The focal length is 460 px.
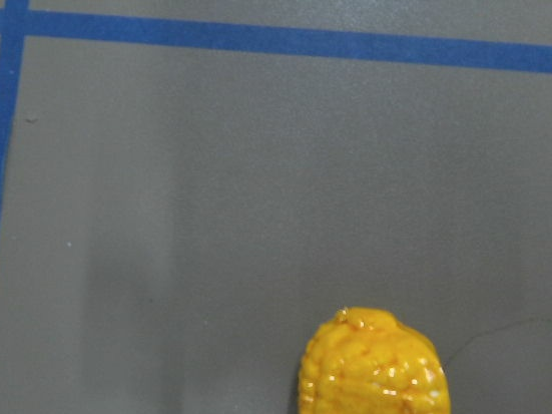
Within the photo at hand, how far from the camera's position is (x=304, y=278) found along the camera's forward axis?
0.560 ft

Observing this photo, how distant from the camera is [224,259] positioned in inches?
6.78

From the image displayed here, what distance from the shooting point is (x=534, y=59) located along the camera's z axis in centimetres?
17.0

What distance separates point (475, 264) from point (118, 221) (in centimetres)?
13.3

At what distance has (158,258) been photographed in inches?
6.83

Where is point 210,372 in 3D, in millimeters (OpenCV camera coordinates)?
(-24, 61, 171)

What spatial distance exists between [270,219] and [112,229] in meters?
0.06

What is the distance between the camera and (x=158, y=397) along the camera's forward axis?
171 millimetres

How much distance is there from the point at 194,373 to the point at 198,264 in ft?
0.13

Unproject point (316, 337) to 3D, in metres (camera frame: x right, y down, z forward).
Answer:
(0.013, 0.041, 0.146)

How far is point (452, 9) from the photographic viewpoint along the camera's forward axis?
17.2cm

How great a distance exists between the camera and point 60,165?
176 mm

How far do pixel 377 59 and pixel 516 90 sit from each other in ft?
0.17

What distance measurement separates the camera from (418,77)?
6.76 inches

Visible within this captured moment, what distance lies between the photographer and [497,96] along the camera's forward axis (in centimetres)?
17.0

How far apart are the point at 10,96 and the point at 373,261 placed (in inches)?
6.03

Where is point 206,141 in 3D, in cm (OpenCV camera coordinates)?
(-2.6, -2.5, 17.4)

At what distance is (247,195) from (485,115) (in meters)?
0.09
